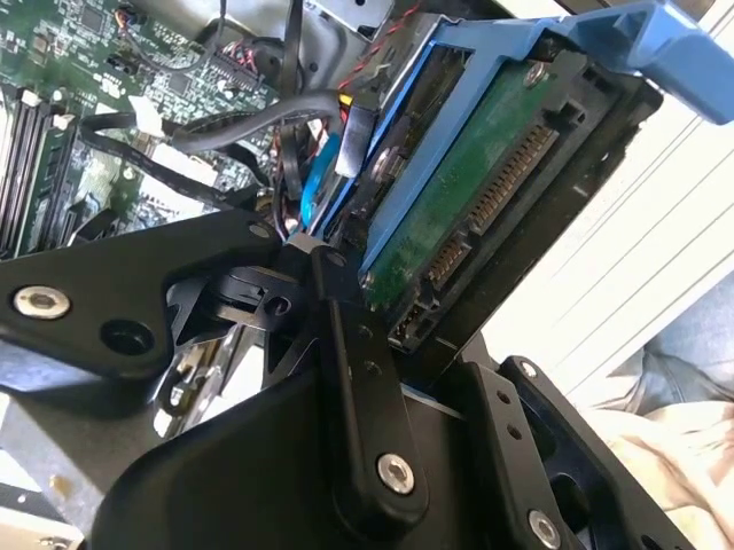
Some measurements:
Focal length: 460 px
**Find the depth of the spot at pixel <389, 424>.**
7.2 centimetres

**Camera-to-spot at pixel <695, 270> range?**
40.2 centimetres

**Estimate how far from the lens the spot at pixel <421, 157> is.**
12.5 centimetres

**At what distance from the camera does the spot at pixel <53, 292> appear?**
6.6 centimetres

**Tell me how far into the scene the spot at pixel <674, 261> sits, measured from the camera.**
39.7 centimetres

